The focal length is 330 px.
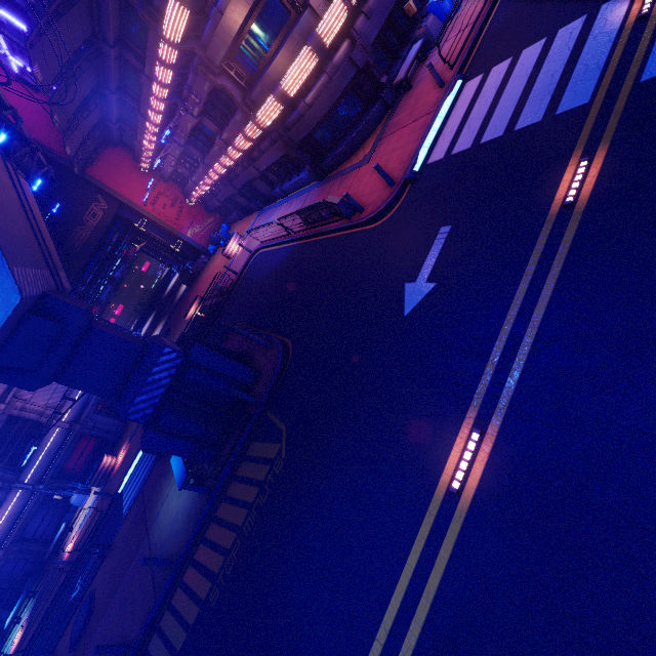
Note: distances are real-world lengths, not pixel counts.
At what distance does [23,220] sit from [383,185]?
12.8 m

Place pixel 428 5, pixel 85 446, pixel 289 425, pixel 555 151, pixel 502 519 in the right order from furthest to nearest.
1. pixel 85 446
2. pixel 428 5
3. pixel 289 425
4. pixel 555 151
5. pixel 502 519

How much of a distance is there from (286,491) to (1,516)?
27596mm

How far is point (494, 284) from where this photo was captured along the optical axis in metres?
7.30

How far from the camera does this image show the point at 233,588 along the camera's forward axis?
8.98m

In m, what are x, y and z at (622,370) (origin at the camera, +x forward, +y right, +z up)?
(4.91, 4.41, -0.64)

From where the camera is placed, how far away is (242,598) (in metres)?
8.56

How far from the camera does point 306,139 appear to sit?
1766 centimetres

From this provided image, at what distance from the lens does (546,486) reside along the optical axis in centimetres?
495

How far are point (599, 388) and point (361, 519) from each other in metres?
5.09

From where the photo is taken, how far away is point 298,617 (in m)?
7.05

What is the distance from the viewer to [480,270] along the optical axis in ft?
25.5

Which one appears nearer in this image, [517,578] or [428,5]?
[517,578]

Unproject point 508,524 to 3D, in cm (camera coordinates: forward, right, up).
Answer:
(507, 280, -304)

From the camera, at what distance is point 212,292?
23219 millimetres

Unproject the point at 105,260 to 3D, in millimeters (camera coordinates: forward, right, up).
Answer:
(35938, -24426, 7356)

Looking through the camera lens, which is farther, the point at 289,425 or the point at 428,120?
the point at 428,120

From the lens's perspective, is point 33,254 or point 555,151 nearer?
point 555,151

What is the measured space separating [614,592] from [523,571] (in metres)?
1.02

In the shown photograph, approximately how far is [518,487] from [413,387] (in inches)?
113

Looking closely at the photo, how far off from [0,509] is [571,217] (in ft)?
119

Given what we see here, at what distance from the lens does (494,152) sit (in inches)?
368

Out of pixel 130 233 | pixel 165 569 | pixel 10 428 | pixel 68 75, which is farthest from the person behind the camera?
pixel 130 233
